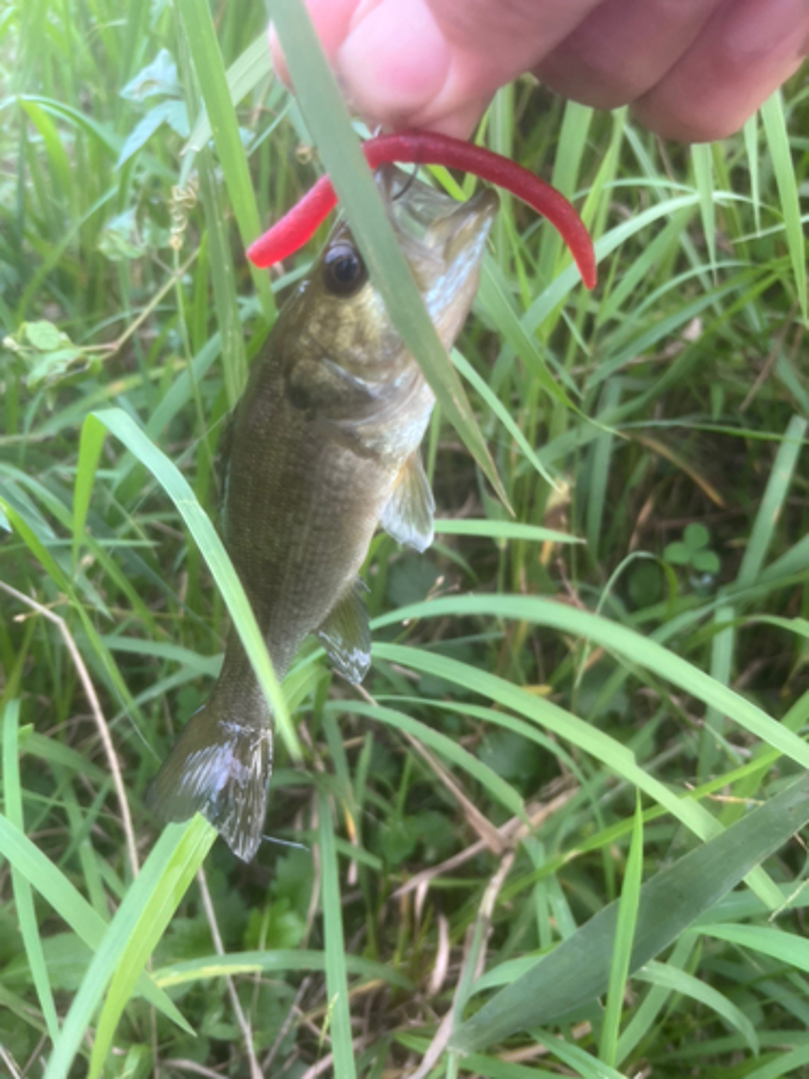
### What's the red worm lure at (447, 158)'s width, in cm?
0.5 cm.

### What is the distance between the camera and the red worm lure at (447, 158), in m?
0.143 m.

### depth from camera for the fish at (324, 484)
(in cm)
16.7 cm.

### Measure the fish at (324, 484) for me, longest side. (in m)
0.127 m.

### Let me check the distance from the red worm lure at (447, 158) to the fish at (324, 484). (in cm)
6.1 cm.

